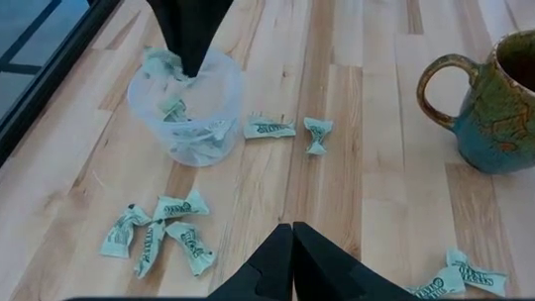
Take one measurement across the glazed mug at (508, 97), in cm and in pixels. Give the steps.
Physical span ≈ 11.1 cm
Opposite edges: (492, 50), (531, 166)
Span in the image = sqrt((531 - 492)^2 + (166 - 50)^2) = 122 px
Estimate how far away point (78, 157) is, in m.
0.360
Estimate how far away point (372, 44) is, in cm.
45.0
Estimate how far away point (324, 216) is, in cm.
31.3
